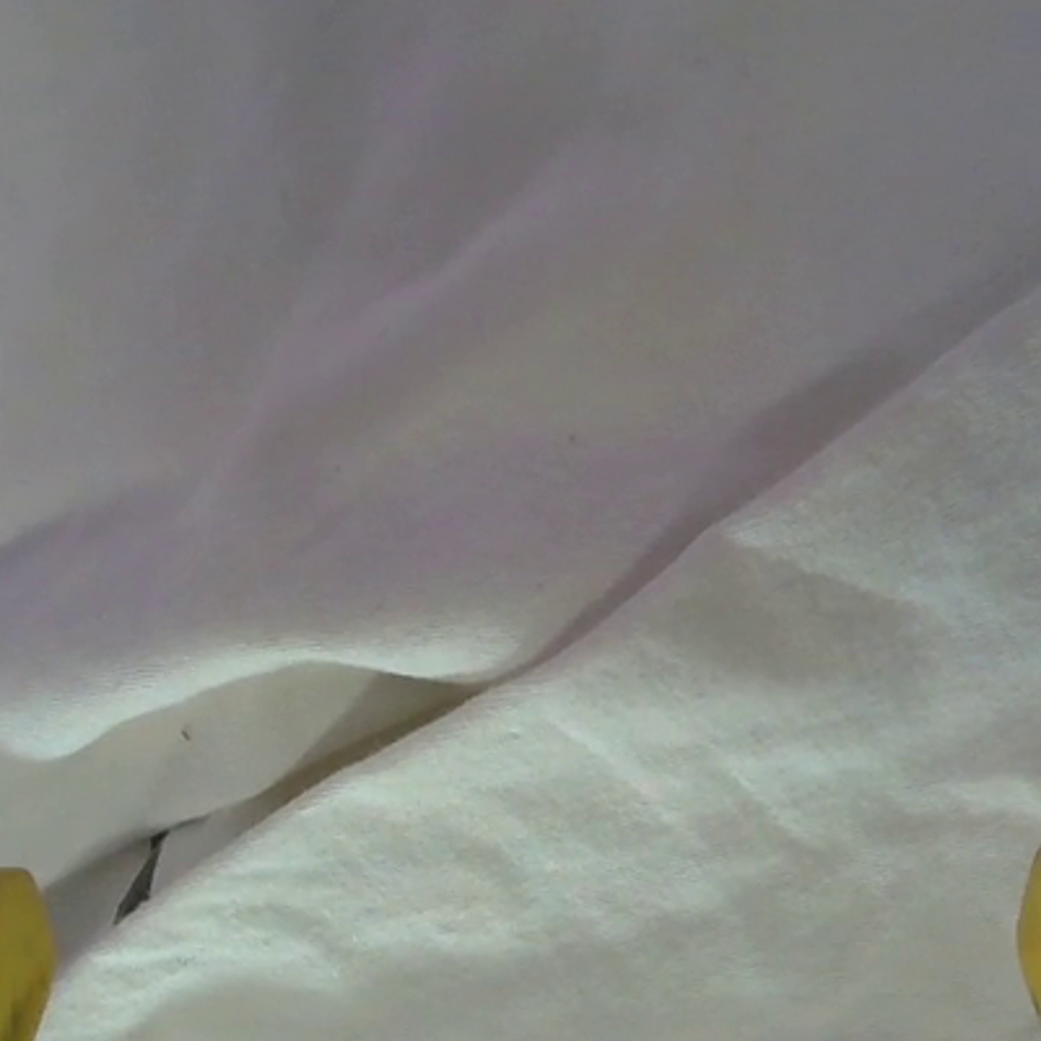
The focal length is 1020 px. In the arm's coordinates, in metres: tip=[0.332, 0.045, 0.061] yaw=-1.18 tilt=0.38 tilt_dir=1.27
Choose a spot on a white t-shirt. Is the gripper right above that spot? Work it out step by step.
White t-shirt: at (793, 769)
Where the gripper would land: (633, 708)
Offset right in the picture: about 0.021 m
Offset up in the picture: about -0.007 m
Picture right, in the arm's axes = (cos(yaw), sin(yaw)) = (cos(-1.18), sin(-1.18)) = (0.381, -0.925)
Picture up, in the arm's axes = (-sin(yaw), cos(yaw)) = (0.925, 0.381)
Move = offset right * picture right + offset up * picture up = 0.021 * (0.381, -0.925) + (-0.007) * (0.925, 0.381) = (0.002, -0.022) m
Goal = tip + move = (0.332, 0.045) + (0.002, -0.022) = (0.334, 0.023) m
Distance to move = sqrt(0.002^2 + (-0.022)^2) = 0.022 m
Lined up (within 0.02 m)? 0.022 >= 0.02, so no
